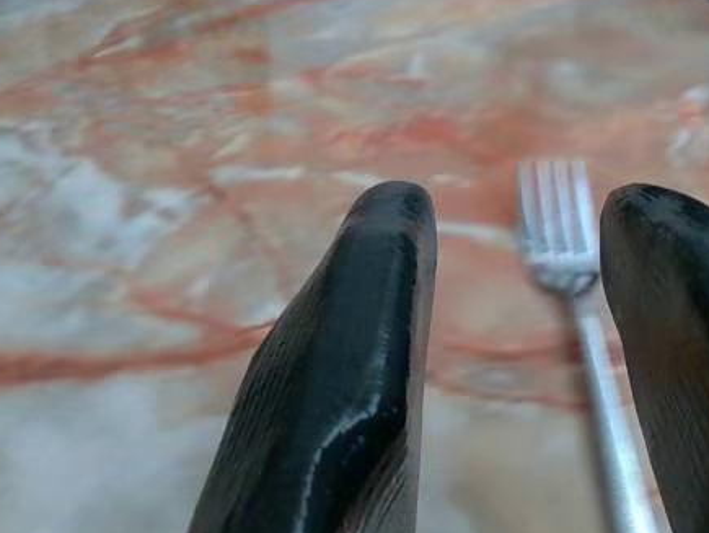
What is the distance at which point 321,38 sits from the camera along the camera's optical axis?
380mm

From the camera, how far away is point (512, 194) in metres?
0.24

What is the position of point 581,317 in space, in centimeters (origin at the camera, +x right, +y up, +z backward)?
(6.7, -1.5, -19.2)

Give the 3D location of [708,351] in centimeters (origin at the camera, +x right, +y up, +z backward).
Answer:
(3.5, -0.8, -6.3)

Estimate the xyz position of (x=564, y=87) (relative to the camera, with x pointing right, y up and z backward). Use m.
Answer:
(0.101, 0.086, -0.308)

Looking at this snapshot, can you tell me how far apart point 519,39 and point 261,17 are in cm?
16.2

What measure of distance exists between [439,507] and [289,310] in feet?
0.32

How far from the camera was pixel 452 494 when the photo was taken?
15.5 cm

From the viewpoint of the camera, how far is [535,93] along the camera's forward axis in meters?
0.30

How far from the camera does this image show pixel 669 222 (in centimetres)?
7.8

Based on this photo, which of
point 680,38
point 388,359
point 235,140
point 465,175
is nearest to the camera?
point 388,359

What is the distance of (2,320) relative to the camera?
0.22 metres

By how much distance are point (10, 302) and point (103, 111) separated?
135mm

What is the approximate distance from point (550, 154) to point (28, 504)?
0.21m

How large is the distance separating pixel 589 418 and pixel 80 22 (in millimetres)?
405

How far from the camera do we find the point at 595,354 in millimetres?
179

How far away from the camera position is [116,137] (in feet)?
1.01

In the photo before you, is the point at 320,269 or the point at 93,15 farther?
the point at 93,15

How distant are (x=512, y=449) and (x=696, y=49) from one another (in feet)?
0.88

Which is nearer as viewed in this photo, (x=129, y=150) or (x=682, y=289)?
(x=682, y=289)

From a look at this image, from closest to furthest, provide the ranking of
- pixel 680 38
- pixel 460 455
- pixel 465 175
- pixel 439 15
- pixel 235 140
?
pixel 460 455, pixel 465 175, pixel 235 140, pixel 680 38, pixel 439 15

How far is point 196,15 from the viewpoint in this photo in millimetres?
424

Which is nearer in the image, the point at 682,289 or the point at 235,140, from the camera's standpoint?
the point at 682,289
